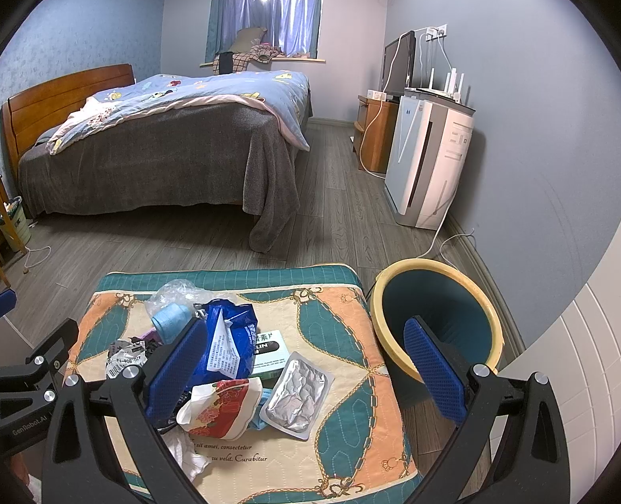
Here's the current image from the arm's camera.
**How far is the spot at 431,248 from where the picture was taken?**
93.2 centimeters

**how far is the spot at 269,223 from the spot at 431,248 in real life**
65.9 centimeters

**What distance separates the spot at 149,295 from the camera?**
35.4 centimeters

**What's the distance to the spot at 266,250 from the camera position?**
83.2 centimeters

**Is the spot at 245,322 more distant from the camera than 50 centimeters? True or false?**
false

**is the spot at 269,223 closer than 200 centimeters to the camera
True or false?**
true

